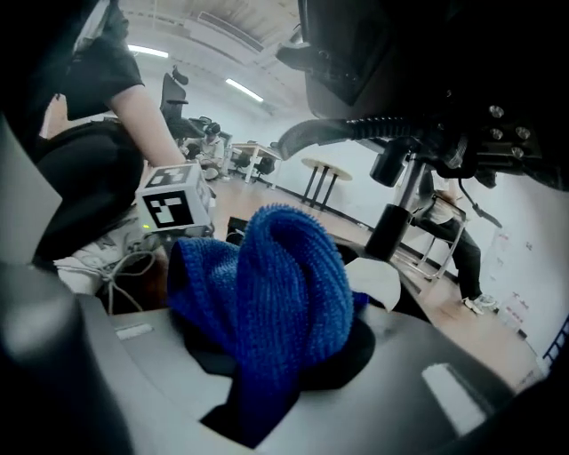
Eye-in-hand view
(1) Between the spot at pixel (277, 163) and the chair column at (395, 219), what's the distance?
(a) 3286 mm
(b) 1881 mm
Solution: a
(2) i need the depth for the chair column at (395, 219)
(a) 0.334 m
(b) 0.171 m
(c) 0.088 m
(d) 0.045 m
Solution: b
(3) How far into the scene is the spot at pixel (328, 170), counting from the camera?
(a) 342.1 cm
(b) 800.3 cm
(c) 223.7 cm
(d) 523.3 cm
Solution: c
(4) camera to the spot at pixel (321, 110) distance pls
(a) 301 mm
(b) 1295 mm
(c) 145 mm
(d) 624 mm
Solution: a
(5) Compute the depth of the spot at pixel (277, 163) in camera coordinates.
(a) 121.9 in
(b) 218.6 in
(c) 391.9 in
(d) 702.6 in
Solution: a
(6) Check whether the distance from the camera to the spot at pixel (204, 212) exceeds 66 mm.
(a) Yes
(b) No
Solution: a
